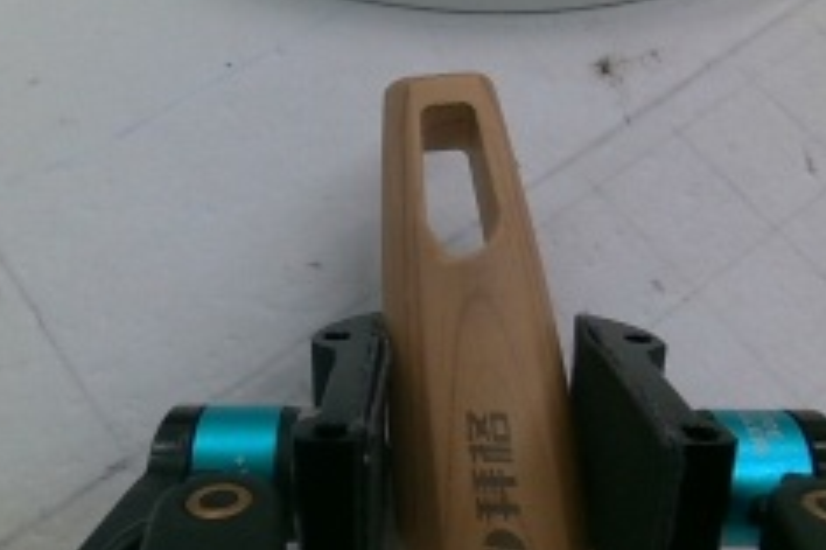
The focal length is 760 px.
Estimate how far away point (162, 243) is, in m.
0.124
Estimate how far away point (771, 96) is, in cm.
13.8
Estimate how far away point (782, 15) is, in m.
0.145
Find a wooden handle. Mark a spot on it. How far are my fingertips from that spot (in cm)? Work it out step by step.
Where the fingertips would meet: at (471, 393), depth: about 11.4 cm
Wooden handle: at (460, 275), depth: about 8.6 cm
Forward = object depth - fingertip depth = 8.6 - 11.4 = -2.8 cm
Right of the fingertips: about -0.4 cm
Down from the fingertips: about -1.5 cm
Straight-line distance = sqrt(forward^2 + right^2 + down^2) = sqrt((-2.8)^2 + (-0.4)^2 + (-1.5)^2) = 3.2 cm
